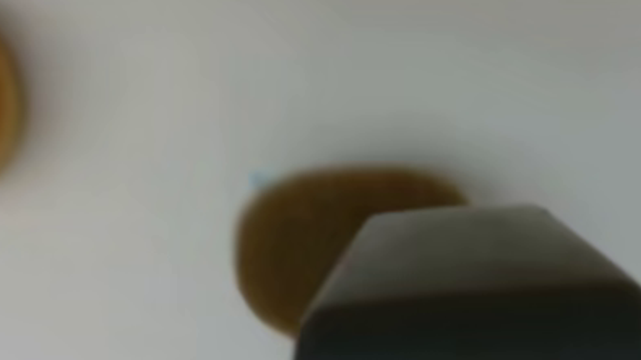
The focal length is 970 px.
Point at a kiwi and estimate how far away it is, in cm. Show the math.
Pixel: (302, 222)
Edge pixels: (242, 291), (402, 168)
Size in the image = √((402 − 242)² + (291 − 168)²) = 202 px
Real size ≈ 6.1 cm
Depth = focal length × real size ÷ size in the image = 970 × 6.1 ÷ 202 = 29.3 cm
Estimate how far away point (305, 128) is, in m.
0.328
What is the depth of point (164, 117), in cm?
33.0
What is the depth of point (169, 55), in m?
0.329
